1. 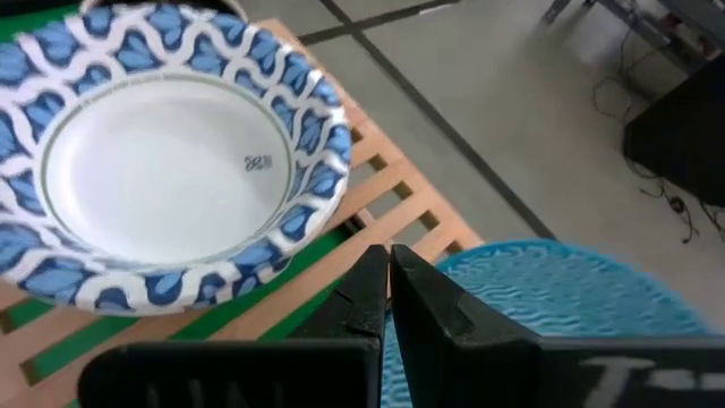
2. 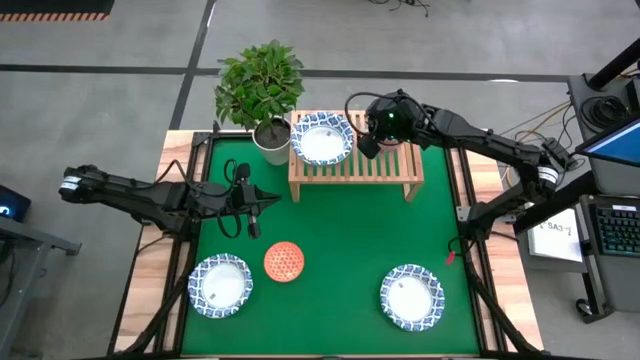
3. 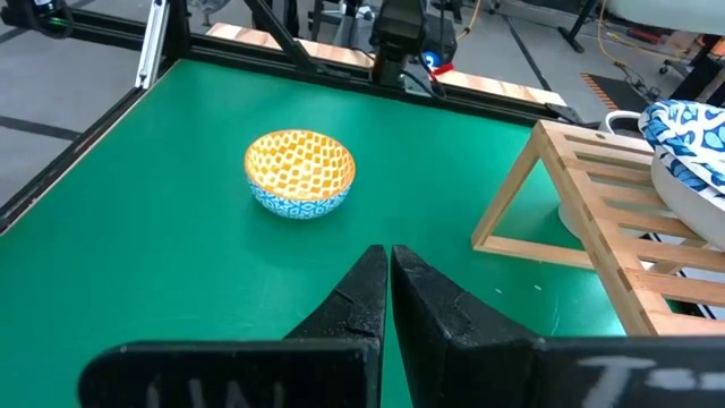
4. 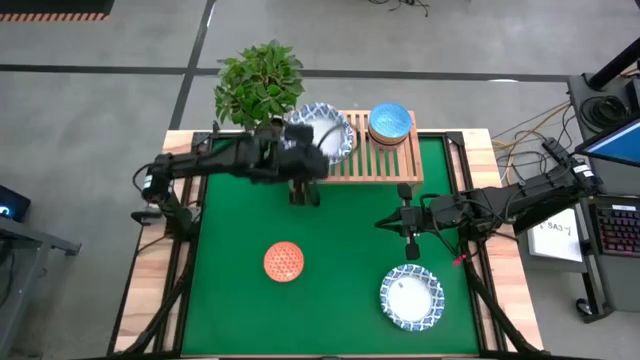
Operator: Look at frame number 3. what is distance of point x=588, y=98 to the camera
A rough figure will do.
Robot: 3.1 metres
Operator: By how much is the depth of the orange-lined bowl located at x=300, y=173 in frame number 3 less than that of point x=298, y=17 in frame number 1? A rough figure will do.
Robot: 1.4 metres
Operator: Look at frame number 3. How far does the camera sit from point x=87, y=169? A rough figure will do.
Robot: 0.4 metres
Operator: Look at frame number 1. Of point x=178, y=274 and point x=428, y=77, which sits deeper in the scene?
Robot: Point x=428, y=77
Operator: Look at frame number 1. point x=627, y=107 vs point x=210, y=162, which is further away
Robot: Point x=627, y=107
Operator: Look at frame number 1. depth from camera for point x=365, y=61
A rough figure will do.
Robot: 1.8 metres
